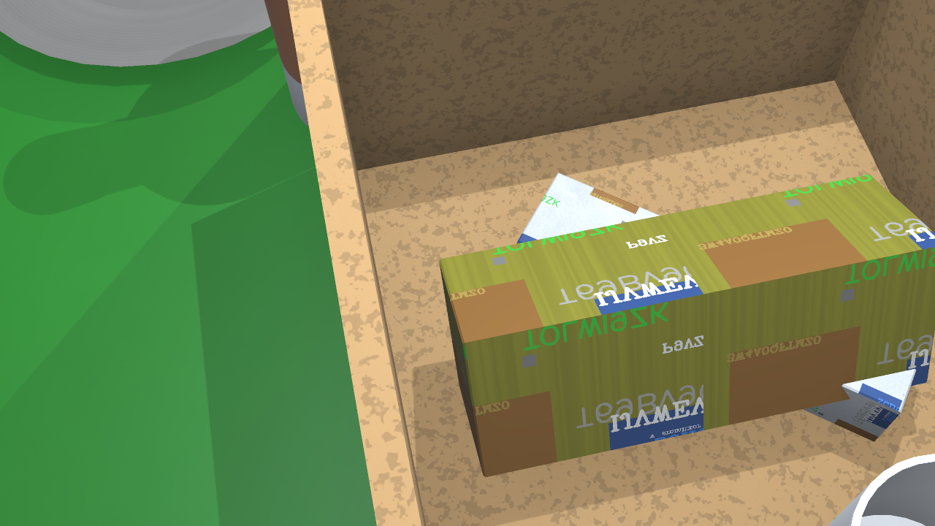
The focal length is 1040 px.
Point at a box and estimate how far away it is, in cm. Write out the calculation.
Position in the image: (687, 321)
Edge pixels: (677, 212), (720, 427)
Size in the image = √((720 - 677)² + (427 - 212)²) = 219 px
True size ≈ 9.7 cm
Distance from the camera = focal length × true size / size in the image = 1040 × 9.7 / 219 = 46.1 cm
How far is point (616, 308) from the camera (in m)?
0.418
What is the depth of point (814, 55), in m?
0.566
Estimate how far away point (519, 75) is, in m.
0.528
